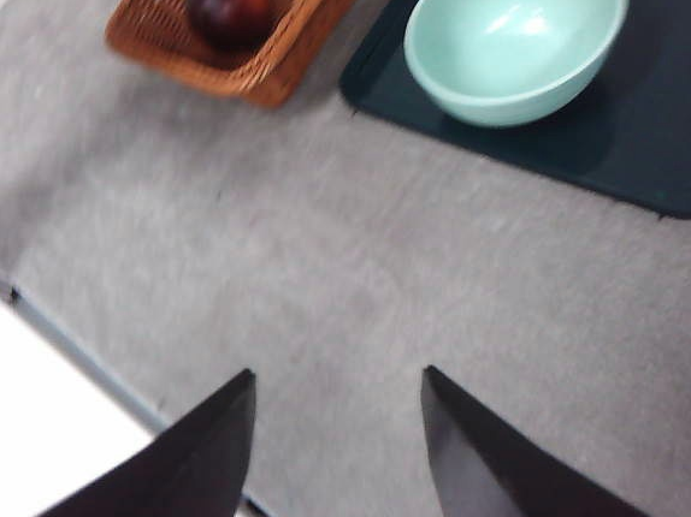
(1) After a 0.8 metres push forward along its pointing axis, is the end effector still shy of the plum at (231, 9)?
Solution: No
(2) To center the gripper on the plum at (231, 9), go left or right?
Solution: Left!
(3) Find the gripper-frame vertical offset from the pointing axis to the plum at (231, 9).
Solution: Up by 0.098 metres
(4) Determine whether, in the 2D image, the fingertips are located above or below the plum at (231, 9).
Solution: Below
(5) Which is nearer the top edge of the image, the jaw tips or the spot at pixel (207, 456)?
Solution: The jaw tips
